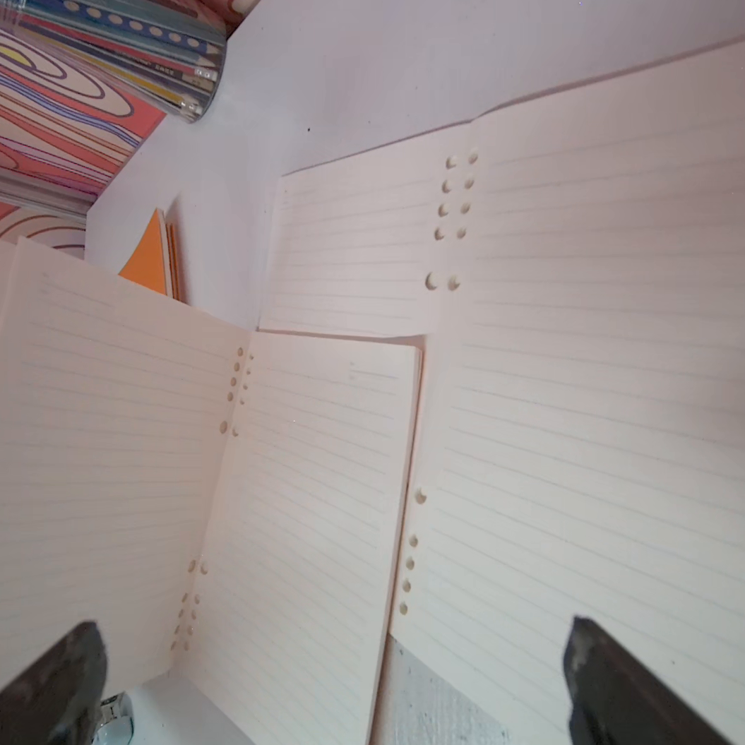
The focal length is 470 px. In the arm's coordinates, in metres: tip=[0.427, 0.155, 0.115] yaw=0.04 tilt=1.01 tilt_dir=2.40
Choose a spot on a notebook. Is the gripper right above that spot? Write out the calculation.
Notebook: pixel (174, 479)
Where the gripper would land: (563, 579)
Error right in the image: about -0.228 m
Error up in the image: about 0.026 m
Image right, in the arm's axes = (cos(yaw), sin(yaw)) = (cos(0.04), sin(0.04)) = (0.999, 0.040)
Image up, in the arm's axes = (-sin(yaw), cos(yaw)) = (-0.040, 0.999)
Move = error right * image right + error up * image up = -0.228 * (0.999, 0.040) + 0.026 * (-0.040, 0.999) = (-0.229, 0.017) m
Goal = tip + move = (0.427, 0.155) + (-0.229, 0.017) = (0.198, 0.172) m
Distance to move = sqrt((-0.229)^2 + 0.017^2) = 0.230 m
Lined up (within 0.02 m)? 0.230 >= 0.02, so no
